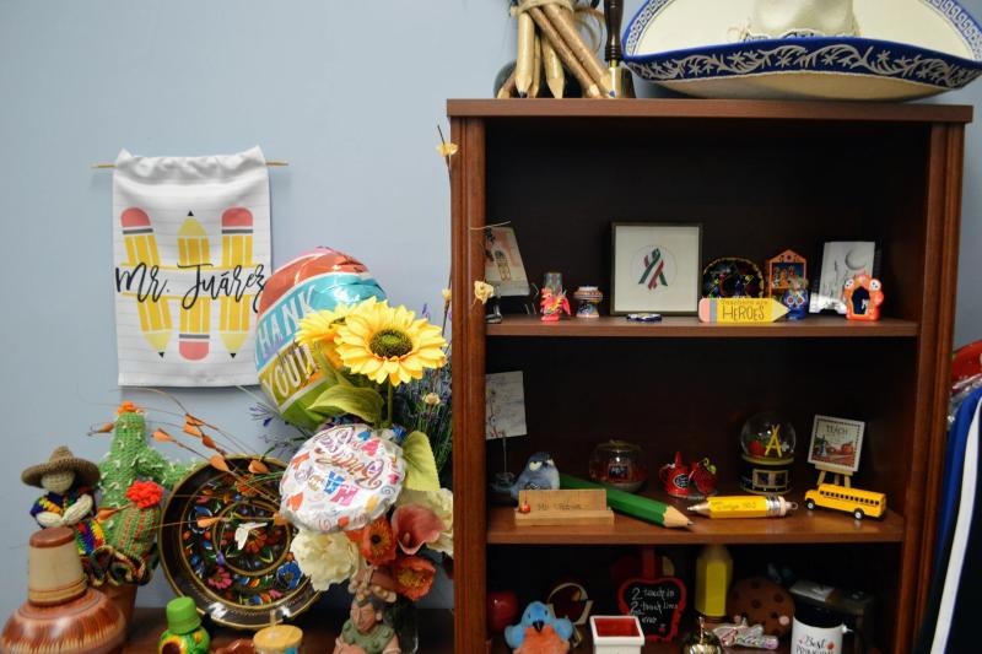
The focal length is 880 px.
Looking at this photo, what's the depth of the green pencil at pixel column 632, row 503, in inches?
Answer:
approx. 55.9 inches
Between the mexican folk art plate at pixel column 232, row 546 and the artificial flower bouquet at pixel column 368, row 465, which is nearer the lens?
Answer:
the artificial flower bouquet
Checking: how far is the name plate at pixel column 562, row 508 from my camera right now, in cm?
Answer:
approx. 139.0 centimetres
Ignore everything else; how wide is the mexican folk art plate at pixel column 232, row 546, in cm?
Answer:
approx. 29.7 centimetres
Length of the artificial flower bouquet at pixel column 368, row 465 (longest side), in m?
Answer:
approx. 0.529 metres
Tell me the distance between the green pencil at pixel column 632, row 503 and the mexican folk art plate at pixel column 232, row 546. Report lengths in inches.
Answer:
approx. 27.4 inches
